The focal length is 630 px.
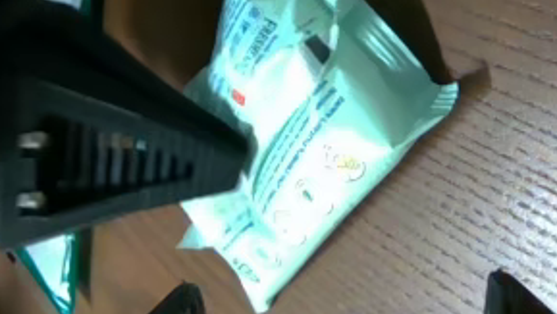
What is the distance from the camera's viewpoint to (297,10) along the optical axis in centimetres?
16.8

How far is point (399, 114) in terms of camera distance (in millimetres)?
158

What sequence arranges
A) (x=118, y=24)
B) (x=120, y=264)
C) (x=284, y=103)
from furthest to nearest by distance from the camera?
(x=120, y=264) → (x=118, y=24) → (x=284, y=103)

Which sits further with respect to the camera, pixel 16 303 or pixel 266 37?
pixel 16 303

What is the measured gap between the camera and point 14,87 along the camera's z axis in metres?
0.169

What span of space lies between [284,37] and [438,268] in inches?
3.11

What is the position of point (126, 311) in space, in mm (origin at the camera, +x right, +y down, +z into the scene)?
(-76, 77, 331)

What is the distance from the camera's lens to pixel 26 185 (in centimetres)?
18.6

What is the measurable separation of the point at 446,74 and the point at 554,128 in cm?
3.2

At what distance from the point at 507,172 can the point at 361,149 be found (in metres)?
0.038

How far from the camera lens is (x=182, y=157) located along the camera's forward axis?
190 mm

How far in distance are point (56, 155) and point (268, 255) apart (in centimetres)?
7.2

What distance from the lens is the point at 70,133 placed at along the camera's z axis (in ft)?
0.607

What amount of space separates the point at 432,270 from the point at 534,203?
1.57 inches

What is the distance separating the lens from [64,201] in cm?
19.6

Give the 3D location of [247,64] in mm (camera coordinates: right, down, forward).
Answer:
(-9, -27, 183)

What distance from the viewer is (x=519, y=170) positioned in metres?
0.154

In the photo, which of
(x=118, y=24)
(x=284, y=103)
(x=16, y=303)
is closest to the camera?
(x=284, y=103)

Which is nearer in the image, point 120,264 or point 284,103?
point 284,103

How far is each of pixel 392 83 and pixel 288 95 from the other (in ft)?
0.098

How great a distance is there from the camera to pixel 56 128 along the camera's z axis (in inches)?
7.16

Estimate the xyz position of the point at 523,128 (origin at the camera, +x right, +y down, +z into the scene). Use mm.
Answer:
(61, -7, 151)
